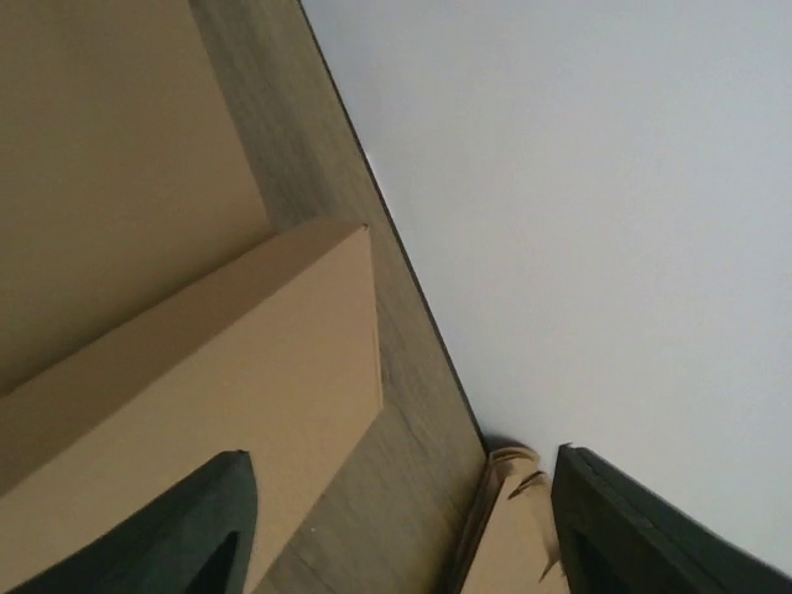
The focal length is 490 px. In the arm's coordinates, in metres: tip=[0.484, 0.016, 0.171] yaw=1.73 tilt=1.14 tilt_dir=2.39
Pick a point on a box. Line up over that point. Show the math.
Box: at (256, 361)
Spot straight below the gripper: (123, 445)
Error right in the picture ≈ 0.054 m
Error up in the picture ≈ 0.026 m
Picture right, in the arm's axes = (cos(yaw), sin(yaw)) = (cos(1.73), sin(1.73)) = (-0.159, 0.987)
Picture up, in the arm's axes = (-sin(yaw), cos(yaw)) = (-0.987, -0.159)
Move = error right × picture right + error up × picture up = 0.054 × (-0.159, 0.987) + 0.026 × (-0.987, -0.159) = (-0.034, 0.049) m
Goal = tip + move = (0.484, 0.016) + (-0.034, 0.049) = (0.450, 0.065) m
Length of the move = √((-0.034)² + 0.049²) = 0.060 m
Lined up already (within 0.02 m)? 0.060 ≥ 0.02, so no
